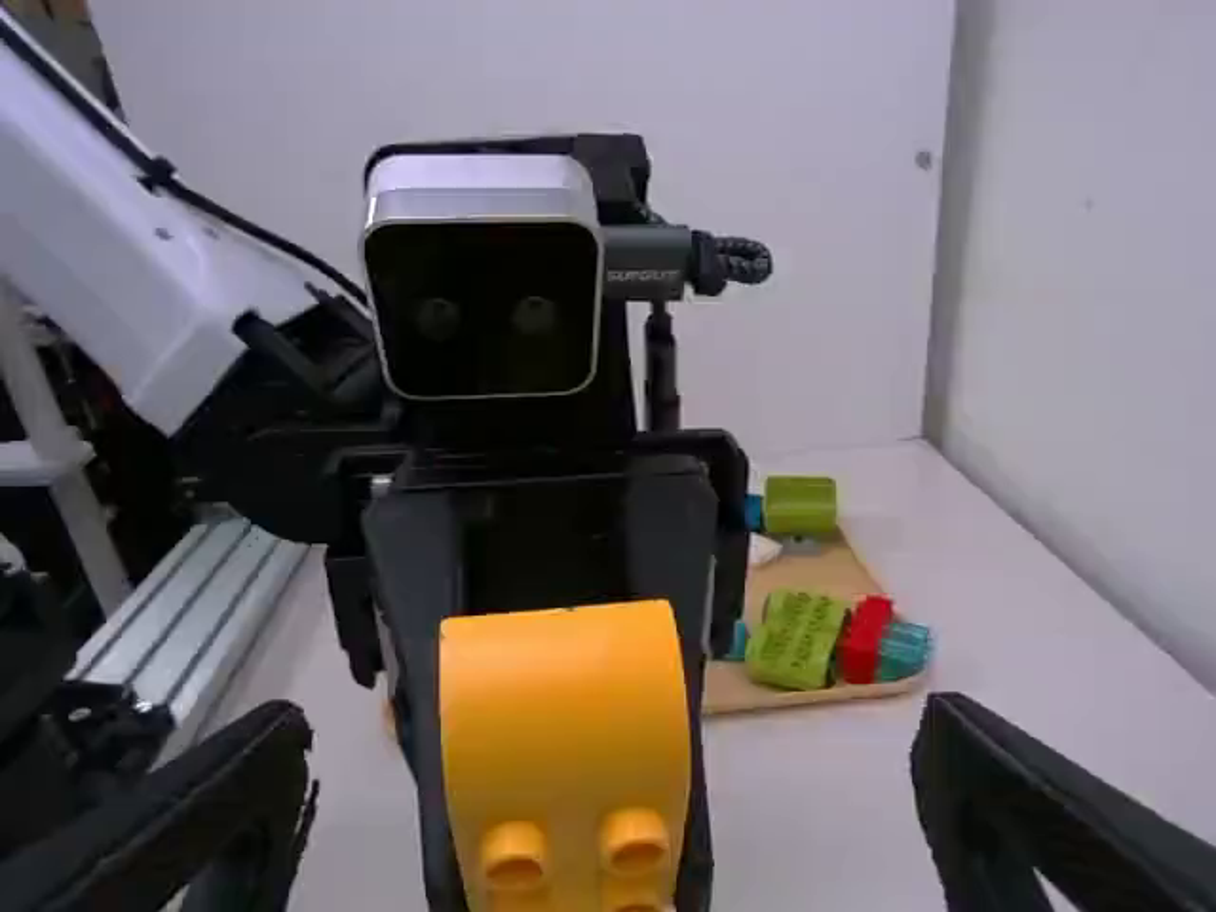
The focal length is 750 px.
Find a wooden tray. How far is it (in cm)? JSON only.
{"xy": [833, 570], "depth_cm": 63.6}
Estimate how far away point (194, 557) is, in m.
0.681
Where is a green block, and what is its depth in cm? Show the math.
Pixel: (800, 502)
Opposite edges: (764, 506), (836, 506)
Apparent size = 836 − 764 = 72 px
True size ≈ 6.3 cm
Distance = focal length × true size ÷ apparent size = 750 × 6.3 ÷ 72 = 65.6 cm
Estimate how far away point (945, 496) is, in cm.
74.7
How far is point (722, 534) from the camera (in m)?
0.188
